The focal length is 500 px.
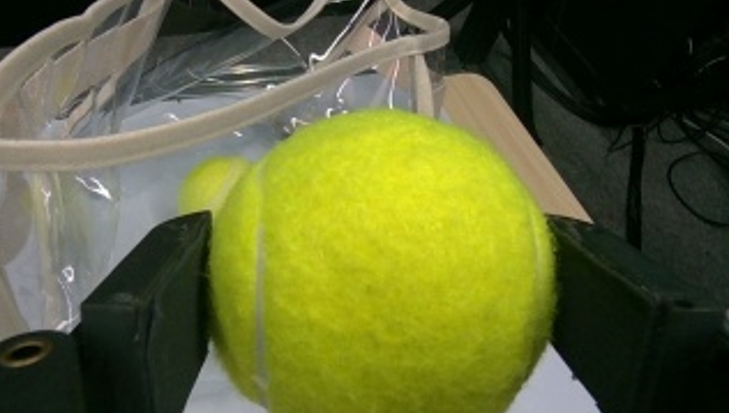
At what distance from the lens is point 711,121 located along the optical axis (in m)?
1.705

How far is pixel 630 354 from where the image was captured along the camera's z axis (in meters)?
0.072

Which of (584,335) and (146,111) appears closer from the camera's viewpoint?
(584,335)

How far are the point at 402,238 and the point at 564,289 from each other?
3.5 centimetres

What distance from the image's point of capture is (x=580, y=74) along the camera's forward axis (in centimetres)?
157.4

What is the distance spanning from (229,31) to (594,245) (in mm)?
291

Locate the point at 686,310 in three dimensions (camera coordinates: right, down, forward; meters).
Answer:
(0.041, 0.013, 0.067)

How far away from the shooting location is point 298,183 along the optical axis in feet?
0.254

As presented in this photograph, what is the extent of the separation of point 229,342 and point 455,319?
0.037 metres

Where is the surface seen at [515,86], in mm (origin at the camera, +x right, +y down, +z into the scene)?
(426, -340, 1460)

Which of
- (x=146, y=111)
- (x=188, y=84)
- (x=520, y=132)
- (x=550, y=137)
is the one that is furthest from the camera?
(x=550, y=137)

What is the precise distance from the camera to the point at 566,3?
1.451m

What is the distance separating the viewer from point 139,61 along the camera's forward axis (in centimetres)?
28.7

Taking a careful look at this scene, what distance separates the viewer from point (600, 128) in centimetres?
158.9

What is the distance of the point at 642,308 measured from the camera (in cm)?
7.0

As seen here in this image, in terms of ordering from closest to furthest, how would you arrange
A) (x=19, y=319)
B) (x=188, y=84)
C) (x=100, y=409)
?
(x=100, y=409)
(x=19, y=319)
(x=188, y=84)

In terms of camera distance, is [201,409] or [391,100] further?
[391,100]

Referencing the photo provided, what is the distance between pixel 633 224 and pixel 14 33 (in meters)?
1.596

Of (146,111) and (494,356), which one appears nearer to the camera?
(494,356)

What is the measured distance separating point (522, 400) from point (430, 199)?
32.9 cm

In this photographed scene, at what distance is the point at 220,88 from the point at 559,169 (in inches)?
48.46

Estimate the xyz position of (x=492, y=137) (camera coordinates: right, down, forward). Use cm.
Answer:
(13.2, -7.1, 53.0)

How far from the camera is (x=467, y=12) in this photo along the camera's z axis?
1.568 m
